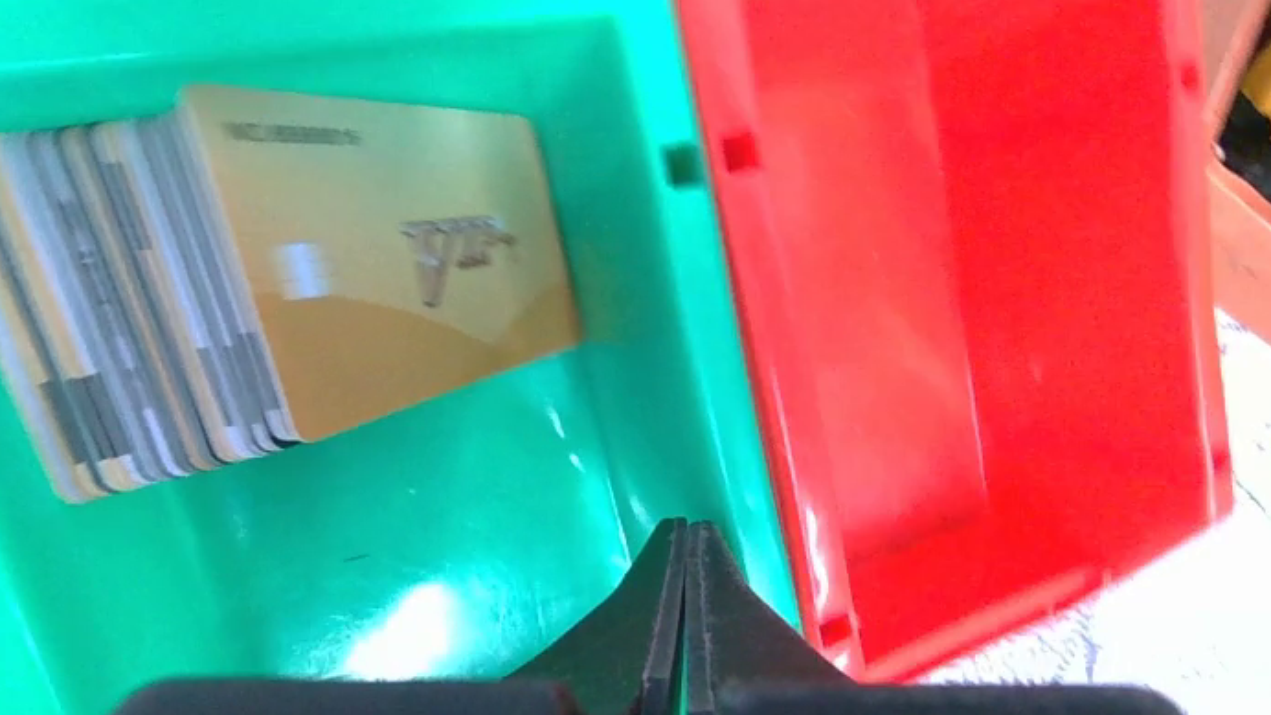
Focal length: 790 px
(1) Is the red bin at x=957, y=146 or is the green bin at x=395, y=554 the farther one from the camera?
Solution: The red bin
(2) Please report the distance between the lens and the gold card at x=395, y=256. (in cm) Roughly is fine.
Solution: 14 centimeters
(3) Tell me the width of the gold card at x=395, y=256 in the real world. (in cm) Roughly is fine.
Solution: 5 centimeters
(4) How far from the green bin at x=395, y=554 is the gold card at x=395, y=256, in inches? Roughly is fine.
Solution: 3 inches
